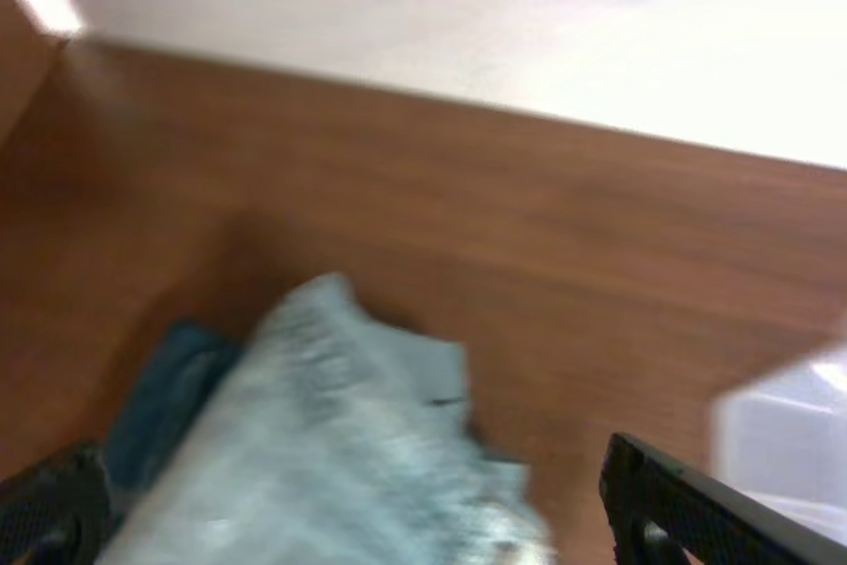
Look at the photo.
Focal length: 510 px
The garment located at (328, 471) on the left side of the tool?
Yes.
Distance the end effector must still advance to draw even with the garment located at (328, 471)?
119 mm.
